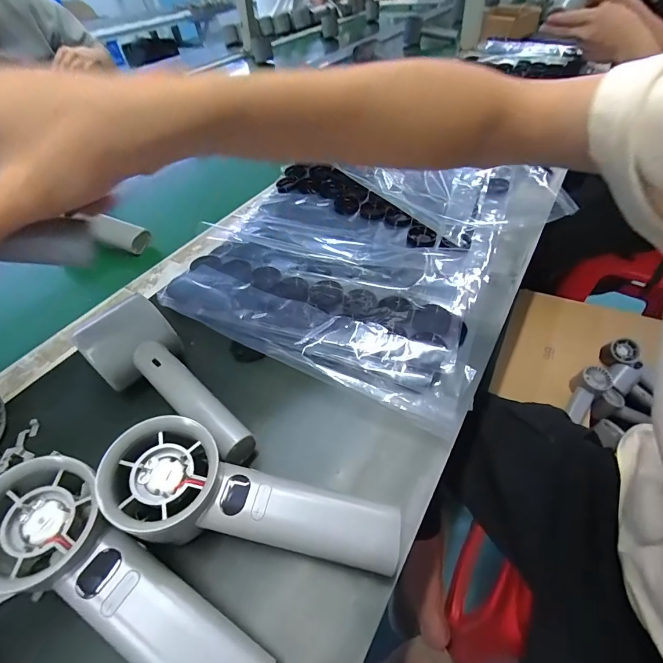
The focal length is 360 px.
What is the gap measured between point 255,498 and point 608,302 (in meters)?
1.174

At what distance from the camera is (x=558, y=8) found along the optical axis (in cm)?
69.5

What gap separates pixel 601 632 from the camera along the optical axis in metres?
0.368

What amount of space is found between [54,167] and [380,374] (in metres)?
0.225

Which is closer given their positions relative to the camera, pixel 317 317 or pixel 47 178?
pixel 47 178

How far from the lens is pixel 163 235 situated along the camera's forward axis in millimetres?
557

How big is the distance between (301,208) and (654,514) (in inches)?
18.27

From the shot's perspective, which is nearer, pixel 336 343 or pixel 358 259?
pixel 336 343

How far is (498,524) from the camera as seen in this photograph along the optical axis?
0.447 metres

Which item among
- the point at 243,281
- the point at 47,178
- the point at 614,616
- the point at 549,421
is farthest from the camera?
the point at 549,421

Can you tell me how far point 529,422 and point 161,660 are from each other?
0.473 m

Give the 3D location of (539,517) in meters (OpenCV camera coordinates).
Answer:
(0.255, 0.228, 0.438)

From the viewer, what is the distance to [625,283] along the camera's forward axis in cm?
95.3

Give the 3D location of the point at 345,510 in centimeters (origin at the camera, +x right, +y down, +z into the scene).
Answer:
(0.8, 9.9, 19.9)

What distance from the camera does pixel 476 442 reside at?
1.581 ft

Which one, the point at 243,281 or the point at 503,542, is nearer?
the point at 243,281

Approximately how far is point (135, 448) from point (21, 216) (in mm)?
126

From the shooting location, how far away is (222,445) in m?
0.220

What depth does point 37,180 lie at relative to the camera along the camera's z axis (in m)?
0.156

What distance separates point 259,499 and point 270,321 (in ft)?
0.480

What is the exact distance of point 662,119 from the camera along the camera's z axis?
185 millimetres

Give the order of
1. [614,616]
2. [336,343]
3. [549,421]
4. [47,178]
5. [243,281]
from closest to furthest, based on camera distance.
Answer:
1. [47,178]
2. [336,343]
3. [243,281]
4. [614,616]
5. [549,421]

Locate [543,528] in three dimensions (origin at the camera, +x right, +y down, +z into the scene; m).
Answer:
(0.256, 0.238, 0.432)
